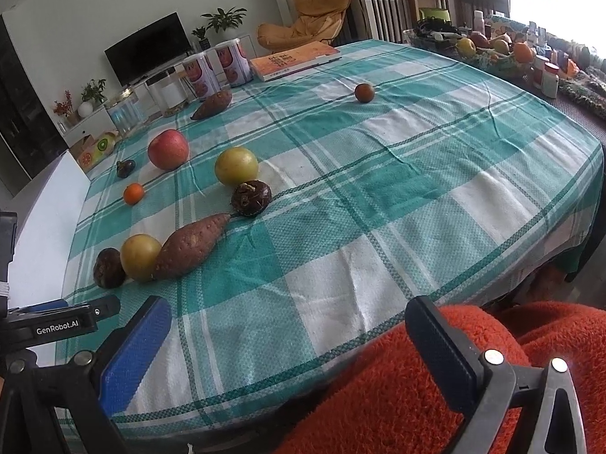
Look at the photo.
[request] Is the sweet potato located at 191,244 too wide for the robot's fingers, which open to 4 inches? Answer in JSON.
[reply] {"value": false}
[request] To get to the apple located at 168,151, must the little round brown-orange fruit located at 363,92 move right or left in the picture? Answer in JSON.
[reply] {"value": "left"}
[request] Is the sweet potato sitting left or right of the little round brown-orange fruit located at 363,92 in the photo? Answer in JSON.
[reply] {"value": "left"}
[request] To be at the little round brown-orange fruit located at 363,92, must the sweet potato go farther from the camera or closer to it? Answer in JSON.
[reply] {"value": "farther"}
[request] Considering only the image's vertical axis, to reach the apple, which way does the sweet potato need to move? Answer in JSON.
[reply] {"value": "up"}
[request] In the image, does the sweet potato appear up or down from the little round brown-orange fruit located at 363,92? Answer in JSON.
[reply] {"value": "down"}
